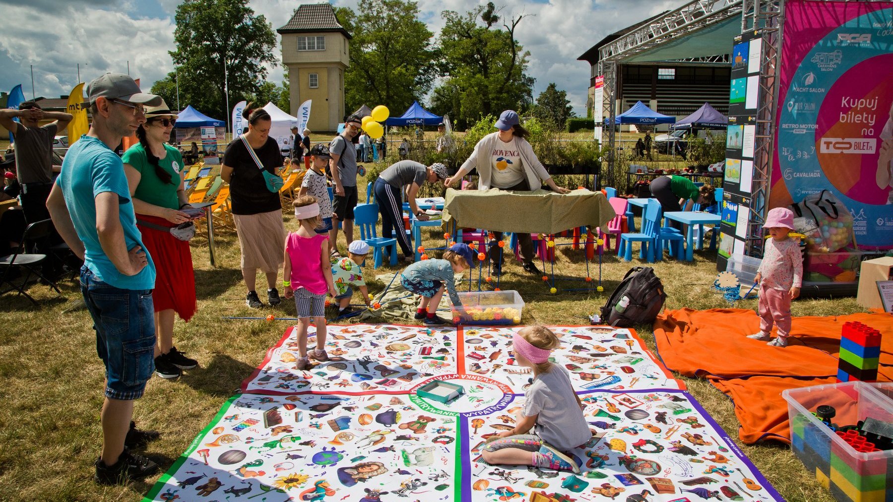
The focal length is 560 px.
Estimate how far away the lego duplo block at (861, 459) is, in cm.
267.0
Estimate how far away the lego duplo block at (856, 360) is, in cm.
346.3
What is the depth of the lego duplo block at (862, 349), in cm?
342.8
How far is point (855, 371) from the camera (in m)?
3.47
